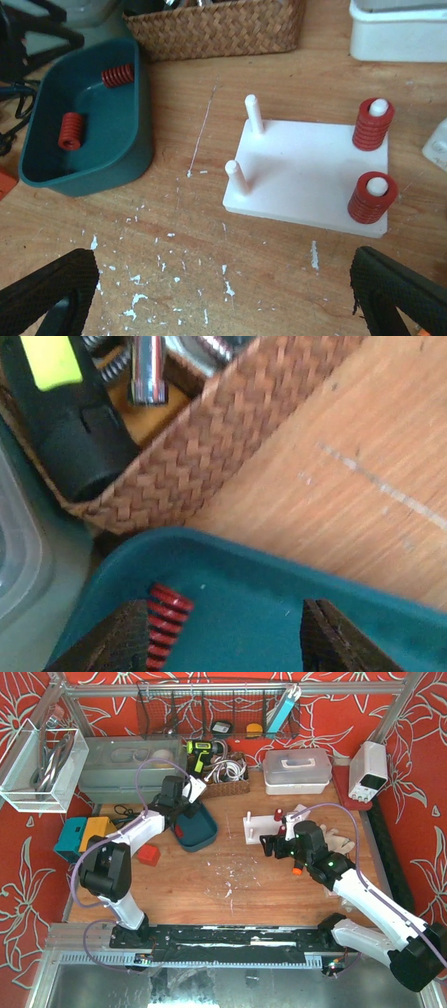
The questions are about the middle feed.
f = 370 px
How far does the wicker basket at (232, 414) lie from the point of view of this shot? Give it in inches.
8.9 in.

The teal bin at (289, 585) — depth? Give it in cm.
It's about 20.0 cm away.

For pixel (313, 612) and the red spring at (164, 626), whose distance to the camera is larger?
That would be the red spring at (164, 626).

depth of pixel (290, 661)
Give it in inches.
I'd say 8.7 in.

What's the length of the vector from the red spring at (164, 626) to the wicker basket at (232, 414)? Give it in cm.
Around 13.4 cm.

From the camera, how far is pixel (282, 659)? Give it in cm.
Pixel (282, 659) sits about 22.2 cm away.

